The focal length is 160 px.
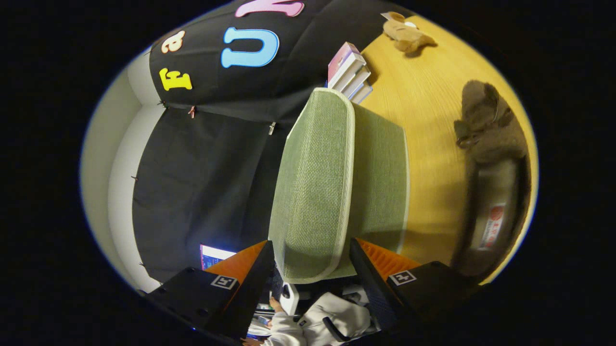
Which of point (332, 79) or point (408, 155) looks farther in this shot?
point (332, 79)

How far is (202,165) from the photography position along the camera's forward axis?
862 millimetres

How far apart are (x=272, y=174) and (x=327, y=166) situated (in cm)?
91.6

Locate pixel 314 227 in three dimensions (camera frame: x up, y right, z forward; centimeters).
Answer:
(-4.7, 0.2, 12.9)

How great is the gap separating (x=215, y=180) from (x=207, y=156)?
20.6cm

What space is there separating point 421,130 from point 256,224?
3.261 feet

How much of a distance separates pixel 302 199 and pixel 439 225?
0.172m

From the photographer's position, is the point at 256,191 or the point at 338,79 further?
the point at 256,191

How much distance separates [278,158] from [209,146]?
19.78 inches

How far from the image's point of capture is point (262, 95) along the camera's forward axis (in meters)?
0.847

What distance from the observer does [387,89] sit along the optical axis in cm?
29.4

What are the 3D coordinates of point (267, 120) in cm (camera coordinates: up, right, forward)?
(48.4, -32.4, 103.7)

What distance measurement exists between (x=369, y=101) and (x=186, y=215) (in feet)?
3.867

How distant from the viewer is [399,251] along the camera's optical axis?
18.5 centimetres

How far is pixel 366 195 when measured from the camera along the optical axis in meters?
0.170

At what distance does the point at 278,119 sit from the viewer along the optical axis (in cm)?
104.6

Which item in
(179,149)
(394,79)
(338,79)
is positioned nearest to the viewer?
(394,79)

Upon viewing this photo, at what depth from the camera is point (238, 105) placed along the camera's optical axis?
2.980 feet

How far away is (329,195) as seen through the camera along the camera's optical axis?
0.450 ft

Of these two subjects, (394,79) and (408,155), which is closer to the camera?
(408,155)

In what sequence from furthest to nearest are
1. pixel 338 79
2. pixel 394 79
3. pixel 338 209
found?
pixel 338 79 → pixel 394 79 → pixel 338 209

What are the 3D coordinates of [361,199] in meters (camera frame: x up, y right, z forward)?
(-0.026, 0.054, 0.167)

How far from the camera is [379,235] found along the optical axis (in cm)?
17.2
